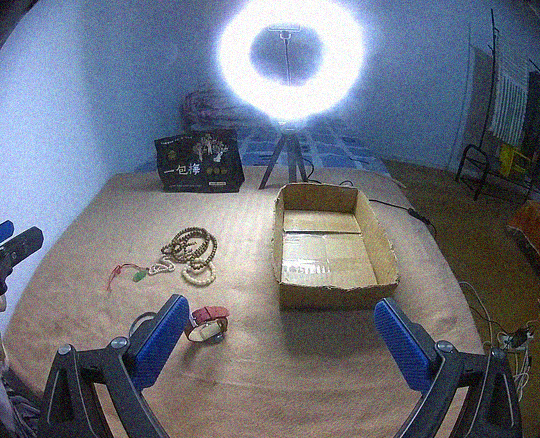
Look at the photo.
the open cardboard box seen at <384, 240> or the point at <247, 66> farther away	the point at <247, 66>
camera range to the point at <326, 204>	18.8 inches
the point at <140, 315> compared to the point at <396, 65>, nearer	the point at <140, 315>
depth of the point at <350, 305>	10.9 inches
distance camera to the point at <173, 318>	3.5 inches
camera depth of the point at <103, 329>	10.0 inches
